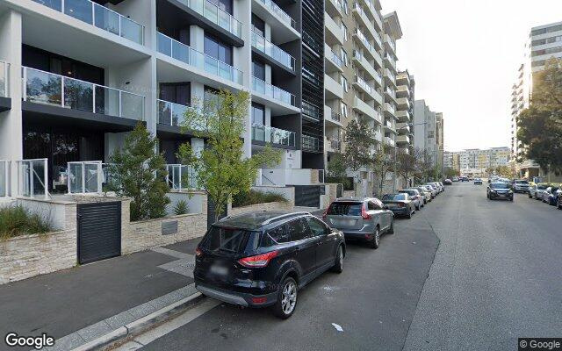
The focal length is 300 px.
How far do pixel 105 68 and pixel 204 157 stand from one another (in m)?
10.4

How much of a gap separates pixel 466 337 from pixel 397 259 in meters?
4.04

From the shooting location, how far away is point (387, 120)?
5469 centimetres

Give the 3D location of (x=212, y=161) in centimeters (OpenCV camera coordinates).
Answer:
(-154, -32, 664)

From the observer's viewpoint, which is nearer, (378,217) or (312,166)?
(378,217)

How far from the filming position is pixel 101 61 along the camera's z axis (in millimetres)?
13031

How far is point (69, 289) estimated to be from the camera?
18.8 feet

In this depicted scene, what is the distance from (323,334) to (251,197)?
9951mm

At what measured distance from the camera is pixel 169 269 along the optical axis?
694 centimetres

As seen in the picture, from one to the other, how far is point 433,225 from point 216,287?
473 inches

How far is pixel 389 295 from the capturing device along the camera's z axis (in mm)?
5590

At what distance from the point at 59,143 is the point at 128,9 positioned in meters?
6.53

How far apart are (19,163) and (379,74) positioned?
48310 mm

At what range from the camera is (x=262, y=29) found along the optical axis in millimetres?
20891

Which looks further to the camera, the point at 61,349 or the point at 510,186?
the point at 510,186

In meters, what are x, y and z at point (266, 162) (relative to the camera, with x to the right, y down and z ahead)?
(-0.37, -0.33, 7.58)

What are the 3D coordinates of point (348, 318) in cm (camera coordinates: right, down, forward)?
(106, 227, 468)

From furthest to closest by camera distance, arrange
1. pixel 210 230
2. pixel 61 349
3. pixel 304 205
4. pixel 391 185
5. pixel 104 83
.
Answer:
pixel 391 185 → pixel 304 205 → pixel 104 83 → pixel 210 230 → pixel 61 349

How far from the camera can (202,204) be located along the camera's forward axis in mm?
10680

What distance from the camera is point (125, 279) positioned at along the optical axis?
6270mm

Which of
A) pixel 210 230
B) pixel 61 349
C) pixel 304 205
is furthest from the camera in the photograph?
pixel 304 205

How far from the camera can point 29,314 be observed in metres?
4.70

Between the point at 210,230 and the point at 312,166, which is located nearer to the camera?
the point at 210,230
